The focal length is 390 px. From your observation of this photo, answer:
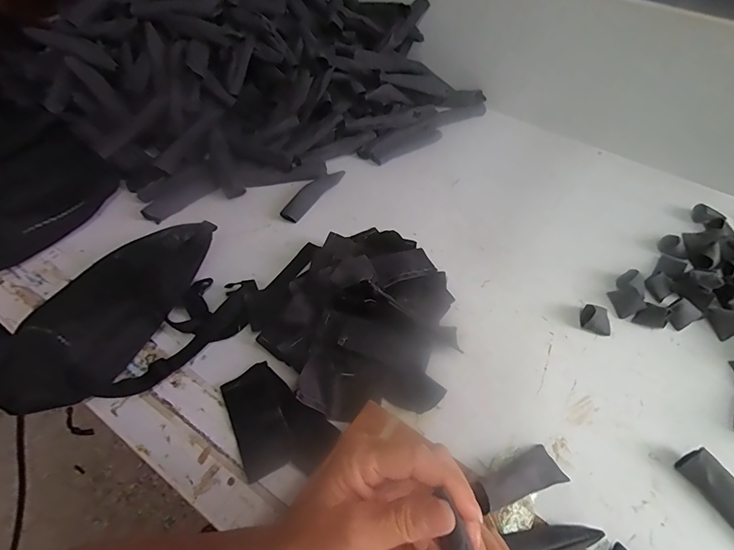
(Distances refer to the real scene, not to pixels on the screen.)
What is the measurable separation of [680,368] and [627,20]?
1.946 ft

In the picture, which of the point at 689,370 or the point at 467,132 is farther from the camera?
the point at 467,132

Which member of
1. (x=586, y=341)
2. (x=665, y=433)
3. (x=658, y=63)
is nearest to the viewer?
(x=665, y=433)

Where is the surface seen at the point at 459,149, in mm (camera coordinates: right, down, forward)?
(183, -246, 759)

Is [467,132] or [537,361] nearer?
[537,361]

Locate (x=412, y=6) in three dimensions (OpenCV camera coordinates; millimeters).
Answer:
(96, -546, 795)

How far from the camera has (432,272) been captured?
56.6cm

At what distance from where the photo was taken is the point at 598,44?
689mm

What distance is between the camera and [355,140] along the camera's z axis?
73.8 cm

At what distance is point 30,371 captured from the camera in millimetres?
433

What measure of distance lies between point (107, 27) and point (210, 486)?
0.765m

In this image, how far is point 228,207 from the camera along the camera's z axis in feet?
2.194

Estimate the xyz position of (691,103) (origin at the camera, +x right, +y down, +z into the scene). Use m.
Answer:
(0.585, -0.308, 0.664)

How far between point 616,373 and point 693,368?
0.103m

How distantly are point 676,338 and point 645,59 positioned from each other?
1.654 feet

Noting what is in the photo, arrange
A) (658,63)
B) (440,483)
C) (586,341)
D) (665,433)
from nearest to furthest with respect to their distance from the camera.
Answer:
(440,483) → (665,433) → (586,341) → (658,63)

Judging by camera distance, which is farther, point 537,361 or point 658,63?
point 658,63

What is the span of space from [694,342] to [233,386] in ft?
1.972

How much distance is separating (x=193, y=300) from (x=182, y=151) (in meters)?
0.299

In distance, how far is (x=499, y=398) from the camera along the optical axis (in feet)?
1.519

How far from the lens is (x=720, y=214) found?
0.603 meters

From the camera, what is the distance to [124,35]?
2.326 ft

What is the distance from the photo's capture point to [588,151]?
764 mm
